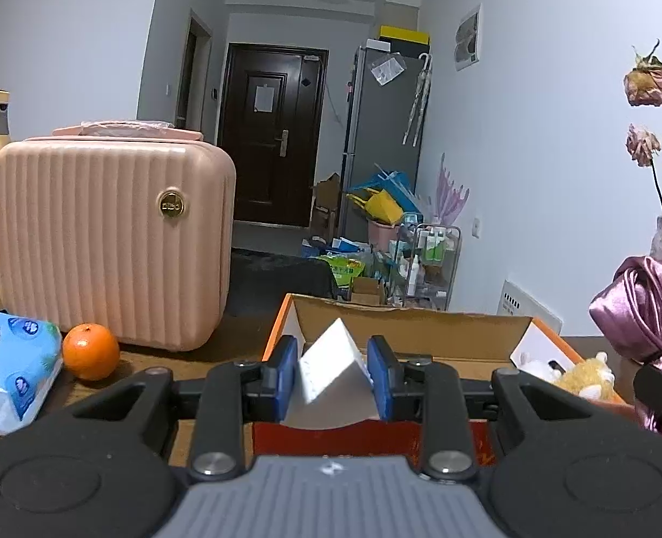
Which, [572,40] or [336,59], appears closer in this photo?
[572,40]

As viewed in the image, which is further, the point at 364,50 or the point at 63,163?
the point at 364,50

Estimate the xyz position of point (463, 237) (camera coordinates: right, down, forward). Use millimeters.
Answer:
(685, -157, 2019)

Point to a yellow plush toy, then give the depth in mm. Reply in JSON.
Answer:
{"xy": [581, 372], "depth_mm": 310}

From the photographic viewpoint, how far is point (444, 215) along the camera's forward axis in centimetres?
230.7

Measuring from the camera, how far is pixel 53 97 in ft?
7.09

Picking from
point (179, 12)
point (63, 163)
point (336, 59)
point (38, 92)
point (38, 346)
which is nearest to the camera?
point (38, 346)

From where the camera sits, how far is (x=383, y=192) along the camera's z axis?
264.7 centimetres

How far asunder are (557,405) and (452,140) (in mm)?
2413

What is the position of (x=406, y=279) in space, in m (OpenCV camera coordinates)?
(0.402, 0.054, 2.122)

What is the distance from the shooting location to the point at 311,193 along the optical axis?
4.74m

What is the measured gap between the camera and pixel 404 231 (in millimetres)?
2222

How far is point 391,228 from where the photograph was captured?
2.53m

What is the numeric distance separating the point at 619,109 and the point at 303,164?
4.02 meters

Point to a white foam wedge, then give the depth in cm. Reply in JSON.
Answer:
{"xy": [331, 383], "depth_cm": 12.9}

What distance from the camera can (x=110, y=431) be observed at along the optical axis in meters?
0.07

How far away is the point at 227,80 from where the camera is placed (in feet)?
13.99

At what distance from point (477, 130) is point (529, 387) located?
207.1cm

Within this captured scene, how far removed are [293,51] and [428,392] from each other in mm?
4857

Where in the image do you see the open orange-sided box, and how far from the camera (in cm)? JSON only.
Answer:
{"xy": [444, 333], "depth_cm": 50.2}
